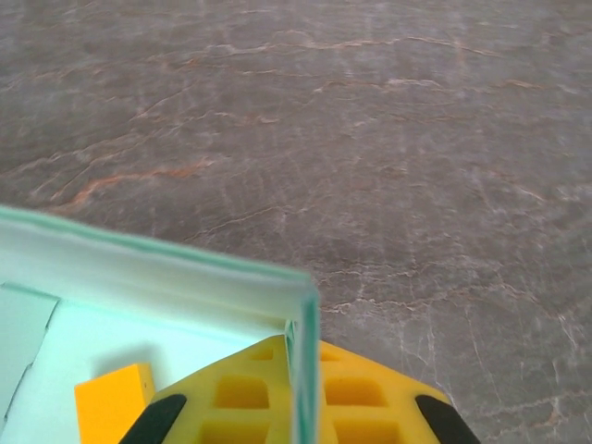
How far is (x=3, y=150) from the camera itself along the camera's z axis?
0.24 meters

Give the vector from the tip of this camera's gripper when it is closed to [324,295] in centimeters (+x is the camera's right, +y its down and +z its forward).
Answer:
(1.4, 0.9, 11.4)

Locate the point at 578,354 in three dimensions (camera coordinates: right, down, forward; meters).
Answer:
(0.153, 0.075, 0.197)

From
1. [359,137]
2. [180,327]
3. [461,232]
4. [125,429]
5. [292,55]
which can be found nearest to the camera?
[125,429]

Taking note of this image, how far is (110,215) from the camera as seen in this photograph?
0.22m

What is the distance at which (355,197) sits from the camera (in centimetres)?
22.7

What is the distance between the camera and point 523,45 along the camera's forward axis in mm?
269

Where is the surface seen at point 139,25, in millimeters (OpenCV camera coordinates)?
(-123, -148, 274)

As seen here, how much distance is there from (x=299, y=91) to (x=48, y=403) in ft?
0.78

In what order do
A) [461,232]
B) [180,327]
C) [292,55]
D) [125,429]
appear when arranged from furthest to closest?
[292,55]
[461,232]
[180,327]
[125,429]

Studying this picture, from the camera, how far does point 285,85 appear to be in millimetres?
256

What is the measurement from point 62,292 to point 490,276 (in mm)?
248

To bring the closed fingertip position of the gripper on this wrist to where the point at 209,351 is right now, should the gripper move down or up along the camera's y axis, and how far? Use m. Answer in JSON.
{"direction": "down", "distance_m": 0.036}

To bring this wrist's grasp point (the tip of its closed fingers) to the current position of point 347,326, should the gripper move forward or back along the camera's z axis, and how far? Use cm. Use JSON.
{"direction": "forward", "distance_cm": 10.8}

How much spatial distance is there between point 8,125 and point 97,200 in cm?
9.0

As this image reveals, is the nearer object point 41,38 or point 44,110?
point 44,110

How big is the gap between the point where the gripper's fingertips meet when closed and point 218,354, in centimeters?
11.5

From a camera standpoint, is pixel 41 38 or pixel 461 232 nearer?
pixel 461 232

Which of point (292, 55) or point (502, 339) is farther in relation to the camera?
point (292, 55)

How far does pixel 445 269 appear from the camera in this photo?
0.697 feet

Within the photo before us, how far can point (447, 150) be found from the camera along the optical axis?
0.24 m

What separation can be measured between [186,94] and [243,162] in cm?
6.9

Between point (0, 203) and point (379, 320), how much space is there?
0.801ft

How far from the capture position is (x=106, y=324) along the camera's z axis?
198 millimetres

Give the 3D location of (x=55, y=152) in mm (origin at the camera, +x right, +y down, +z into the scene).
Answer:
(-162, -44, 238)

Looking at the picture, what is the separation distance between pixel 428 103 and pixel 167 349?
0.23 metres

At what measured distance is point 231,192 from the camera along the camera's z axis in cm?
22.8
